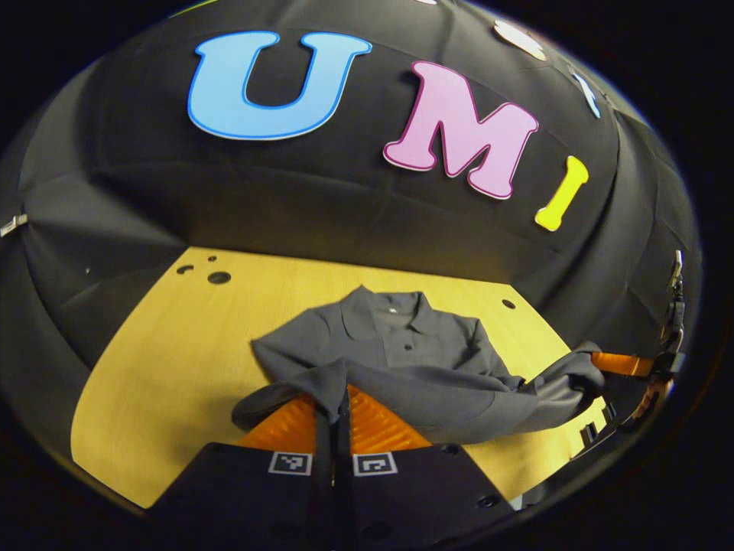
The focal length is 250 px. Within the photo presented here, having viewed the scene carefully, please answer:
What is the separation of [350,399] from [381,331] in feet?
1.161

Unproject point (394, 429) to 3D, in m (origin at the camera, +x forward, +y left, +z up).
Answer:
(0.088, -0.015, -0.077)

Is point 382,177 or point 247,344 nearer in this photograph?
point 247,344

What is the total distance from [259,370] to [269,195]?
1.282 ft

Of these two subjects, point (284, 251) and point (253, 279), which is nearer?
point (253, 279)

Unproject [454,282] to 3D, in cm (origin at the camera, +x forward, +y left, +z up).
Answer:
(74.5, -28.0, -2.5)

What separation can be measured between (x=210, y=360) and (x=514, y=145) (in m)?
0.781

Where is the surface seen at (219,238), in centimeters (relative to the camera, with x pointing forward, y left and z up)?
(53.8, 37.3, 11.1)

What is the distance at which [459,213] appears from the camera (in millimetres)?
564

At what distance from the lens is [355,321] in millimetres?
475

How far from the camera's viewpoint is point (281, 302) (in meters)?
0.480

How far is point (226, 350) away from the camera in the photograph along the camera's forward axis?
12.79 inches

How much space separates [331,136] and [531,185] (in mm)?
523

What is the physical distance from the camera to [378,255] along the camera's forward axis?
25.83 inches

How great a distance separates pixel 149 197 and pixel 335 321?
547mm

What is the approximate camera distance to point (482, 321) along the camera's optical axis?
591mm

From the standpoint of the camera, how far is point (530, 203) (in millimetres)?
549

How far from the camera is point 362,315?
1.606 feet

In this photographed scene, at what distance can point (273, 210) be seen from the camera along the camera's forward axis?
1.632 ft

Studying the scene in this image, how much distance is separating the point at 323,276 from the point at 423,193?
0.333 metres

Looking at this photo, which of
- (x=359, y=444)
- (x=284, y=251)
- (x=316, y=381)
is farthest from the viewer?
(x=284, y=251)

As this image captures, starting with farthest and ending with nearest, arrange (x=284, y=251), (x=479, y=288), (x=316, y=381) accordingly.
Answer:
1. (x=479, y=288)
2. (x=284, y=251)
3. (x=316, y=381)

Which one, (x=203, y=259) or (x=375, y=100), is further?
(x=203, y=259)
